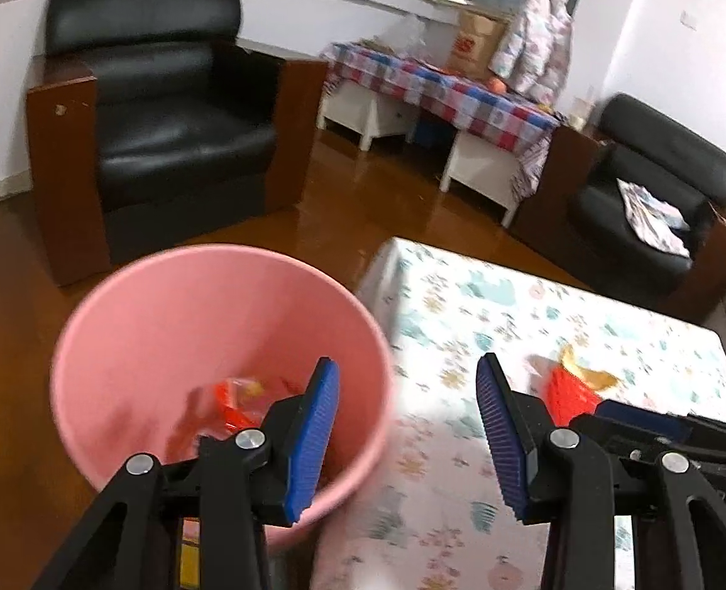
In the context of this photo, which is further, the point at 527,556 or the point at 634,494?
the point at 527,556

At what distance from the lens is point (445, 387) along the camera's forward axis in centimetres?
29.1

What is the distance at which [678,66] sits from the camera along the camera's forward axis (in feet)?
3.96

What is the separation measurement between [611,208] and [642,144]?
0.58 m

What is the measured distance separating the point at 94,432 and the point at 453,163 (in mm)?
1762

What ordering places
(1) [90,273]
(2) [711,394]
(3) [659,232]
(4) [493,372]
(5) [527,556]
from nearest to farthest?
(4) [493,372] < (5) [527,556] < (2) [711,394] < (1) [90,273] < (3) [659,232]

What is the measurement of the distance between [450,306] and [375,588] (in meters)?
0.26

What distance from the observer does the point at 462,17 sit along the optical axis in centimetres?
154.6

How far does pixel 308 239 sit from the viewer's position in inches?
49.49

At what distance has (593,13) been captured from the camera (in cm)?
132.6

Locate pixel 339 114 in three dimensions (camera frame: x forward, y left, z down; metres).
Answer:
(2.007, 0.149, -1.007)

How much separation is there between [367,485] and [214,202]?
103.9 cm

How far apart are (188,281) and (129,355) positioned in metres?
0.08

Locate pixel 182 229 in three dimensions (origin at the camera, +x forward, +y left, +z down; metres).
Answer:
(1.046, 0.536, -0.182)

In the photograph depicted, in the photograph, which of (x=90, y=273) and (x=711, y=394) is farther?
(x=90, y=273)

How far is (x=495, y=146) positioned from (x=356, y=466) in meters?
1.62

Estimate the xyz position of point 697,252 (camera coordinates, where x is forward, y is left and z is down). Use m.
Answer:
(1.016, -1.209, -0.132)

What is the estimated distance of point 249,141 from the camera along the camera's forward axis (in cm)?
101.5

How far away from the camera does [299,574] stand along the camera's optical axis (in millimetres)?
314

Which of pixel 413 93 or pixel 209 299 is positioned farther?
pixel 413 93

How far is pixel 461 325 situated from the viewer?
0.35m

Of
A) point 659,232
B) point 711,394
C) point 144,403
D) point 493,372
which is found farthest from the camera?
point 659,232

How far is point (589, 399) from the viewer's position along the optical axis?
0.28 m
